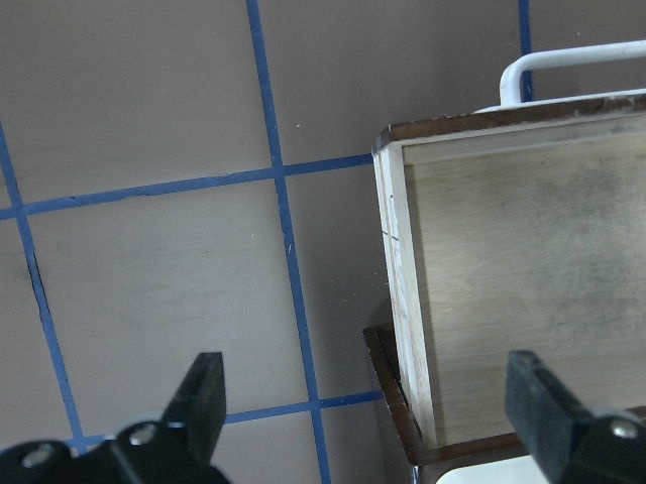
Q1. distance from fingertips to the white handle?
A1. 26.6 cm.

